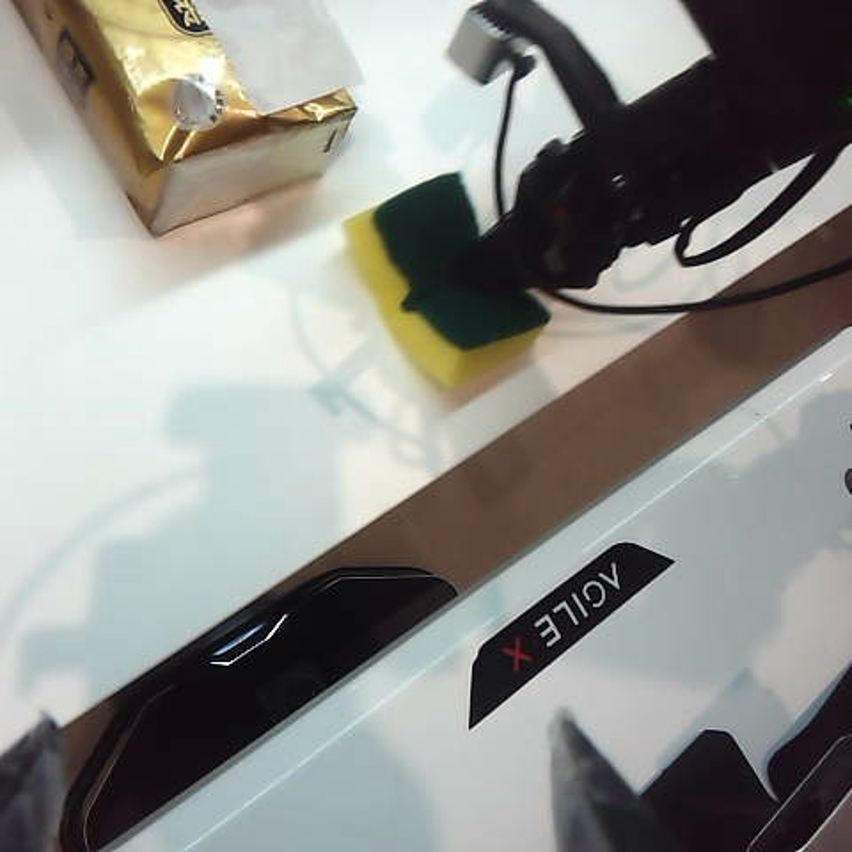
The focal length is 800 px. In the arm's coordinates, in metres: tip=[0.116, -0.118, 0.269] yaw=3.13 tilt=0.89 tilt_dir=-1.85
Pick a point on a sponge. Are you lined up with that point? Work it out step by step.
Sponge: at (426, 222)
Spot straight below the gripper: (152, 720)
Error right in the image ≈ 0.105 m
Error up in the image ≈ 0.240 m
Image right, in the arm's axes = (cos(yaw), sin(yaw)) = (cos(3.13), sin(3.13)) = (-1.000, 0.012)
Image up, in the arm's axes = (-sin(yaw), cos(yaw)) = (-0.012, -1.000)
Move = error right · image right + error up · image up = 0.105 · (-1.000, 0.012) + 0.240 · (-0.012, -1.000) = (-0.108, -0.239) m
Goal = tip + move = (0.116, -0.118) + (-0.108, -0.239) = (0.008, -0.357) m
Distance to move = √((-0.108)² + (-0.239)²) = 0.262 m
Lined up (within 0.02 m)? 0.262 ≥ 0.02, so no
